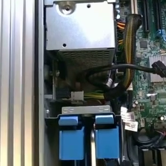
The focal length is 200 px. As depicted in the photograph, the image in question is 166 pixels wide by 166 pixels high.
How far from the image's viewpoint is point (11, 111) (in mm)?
359

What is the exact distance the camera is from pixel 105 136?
18.2 cm

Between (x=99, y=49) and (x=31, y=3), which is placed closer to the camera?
(x=99, y=49)

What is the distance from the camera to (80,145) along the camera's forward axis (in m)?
0.183

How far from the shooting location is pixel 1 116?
0.359 m

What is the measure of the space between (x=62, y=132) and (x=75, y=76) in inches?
4.88

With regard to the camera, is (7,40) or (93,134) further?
(7,40)

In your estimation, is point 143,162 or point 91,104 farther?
point 91,104

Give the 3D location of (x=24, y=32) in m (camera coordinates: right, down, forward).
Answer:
(-0.105, -0.090, 0.380)

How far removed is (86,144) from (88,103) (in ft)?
0.248

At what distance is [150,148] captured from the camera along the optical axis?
0.248 meters

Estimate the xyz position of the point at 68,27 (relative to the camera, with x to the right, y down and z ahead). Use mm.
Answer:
(-13, -51, 190)

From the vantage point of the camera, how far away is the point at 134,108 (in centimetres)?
31.7

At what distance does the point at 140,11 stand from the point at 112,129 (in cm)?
23.5

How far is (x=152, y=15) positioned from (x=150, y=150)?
22.4 cm

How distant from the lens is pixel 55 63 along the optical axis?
0.211 m

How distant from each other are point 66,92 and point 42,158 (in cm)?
6.7

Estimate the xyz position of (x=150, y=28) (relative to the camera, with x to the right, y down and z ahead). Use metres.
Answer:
(0.114, -0.091, 0.335)

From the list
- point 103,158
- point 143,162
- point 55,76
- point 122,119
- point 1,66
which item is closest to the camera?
point 103,158

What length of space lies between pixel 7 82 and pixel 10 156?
0.127m

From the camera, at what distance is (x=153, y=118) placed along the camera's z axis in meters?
0.313

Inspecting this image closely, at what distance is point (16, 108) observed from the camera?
0.360 meters

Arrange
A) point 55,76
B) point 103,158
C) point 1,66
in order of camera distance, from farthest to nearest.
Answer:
point 1,66 → point 55,76 → point 103,158
